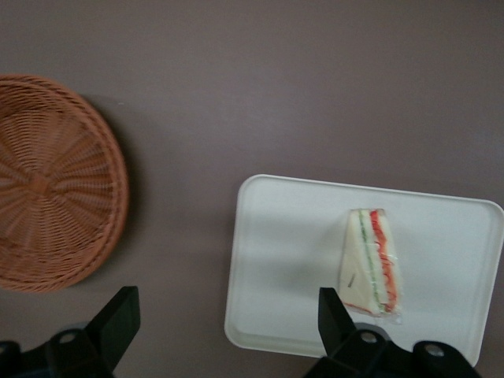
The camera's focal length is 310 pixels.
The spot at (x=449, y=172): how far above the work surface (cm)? 0.0
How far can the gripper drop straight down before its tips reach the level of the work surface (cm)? 28.4
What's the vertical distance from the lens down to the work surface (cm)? 44.0
